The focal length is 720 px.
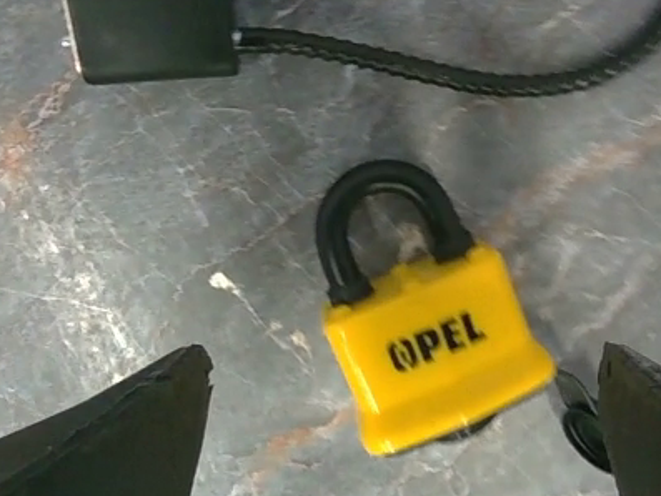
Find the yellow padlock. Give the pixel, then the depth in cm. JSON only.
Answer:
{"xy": [437, 350], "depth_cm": 15.9}

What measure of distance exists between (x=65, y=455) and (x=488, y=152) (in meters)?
0.119

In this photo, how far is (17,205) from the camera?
0.176 meters

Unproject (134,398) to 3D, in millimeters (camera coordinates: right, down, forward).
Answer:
(-30, 23, 114)

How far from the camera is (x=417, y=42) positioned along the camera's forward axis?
16.6 cm

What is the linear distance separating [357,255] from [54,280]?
0.074 metres

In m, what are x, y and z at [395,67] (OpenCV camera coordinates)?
(0.015, -0.039, 0.158)

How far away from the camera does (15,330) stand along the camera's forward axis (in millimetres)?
185

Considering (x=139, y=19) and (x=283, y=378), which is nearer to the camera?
(x=139, y=19)

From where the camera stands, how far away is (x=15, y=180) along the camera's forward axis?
17.4 centimetres

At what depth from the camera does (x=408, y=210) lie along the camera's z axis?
0.178 m

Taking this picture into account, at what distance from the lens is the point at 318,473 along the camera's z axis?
199 millimetres

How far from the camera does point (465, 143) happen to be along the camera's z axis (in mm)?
173

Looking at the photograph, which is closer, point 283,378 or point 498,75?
point 498,75

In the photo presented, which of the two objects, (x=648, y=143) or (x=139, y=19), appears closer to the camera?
(x=139, y=19)

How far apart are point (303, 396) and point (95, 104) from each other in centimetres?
8.8

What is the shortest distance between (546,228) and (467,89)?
4.3 centimetres

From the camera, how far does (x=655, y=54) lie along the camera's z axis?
16.7cm
